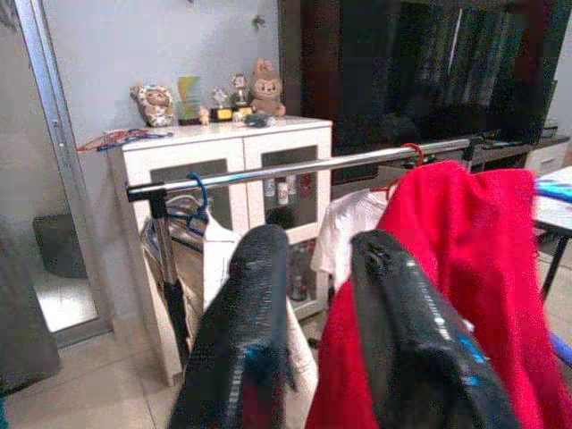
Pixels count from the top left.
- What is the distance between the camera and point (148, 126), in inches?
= 50.7
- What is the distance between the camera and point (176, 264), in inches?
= 24.7
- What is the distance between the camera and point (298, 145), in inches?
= 47.6
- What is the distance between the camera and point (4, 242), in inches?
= 40.2
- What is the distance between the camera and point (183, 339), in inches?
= 25.1
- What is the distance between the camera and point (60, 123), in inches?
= 46.6
